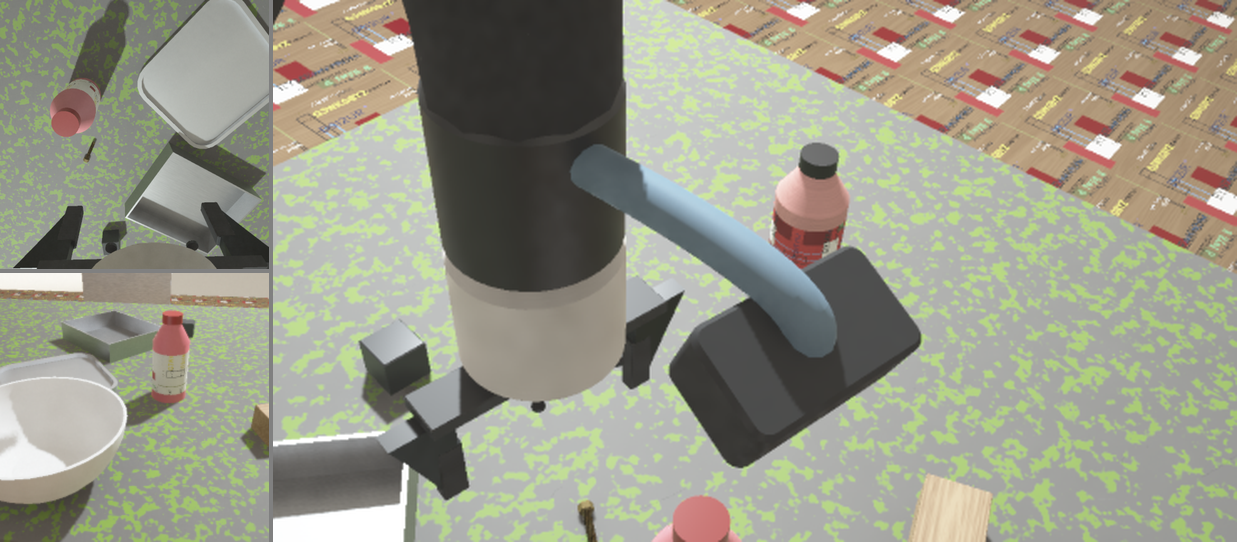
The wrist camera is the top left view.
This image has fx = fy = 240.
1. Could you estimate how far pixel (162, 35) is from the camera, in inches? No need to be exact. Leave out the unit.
14
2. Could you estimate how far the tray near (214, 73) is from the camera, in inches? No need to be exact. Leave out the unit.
15
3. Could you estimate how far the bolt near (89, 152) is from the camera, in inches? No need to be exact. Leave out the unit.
16
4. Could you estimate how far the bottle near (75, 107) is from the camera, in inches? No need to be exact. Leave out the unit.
10
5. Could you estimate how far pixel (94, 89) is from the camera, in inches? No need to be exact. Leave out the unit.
13
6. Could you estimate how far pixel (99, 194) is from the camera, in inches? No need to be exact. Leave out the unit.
18
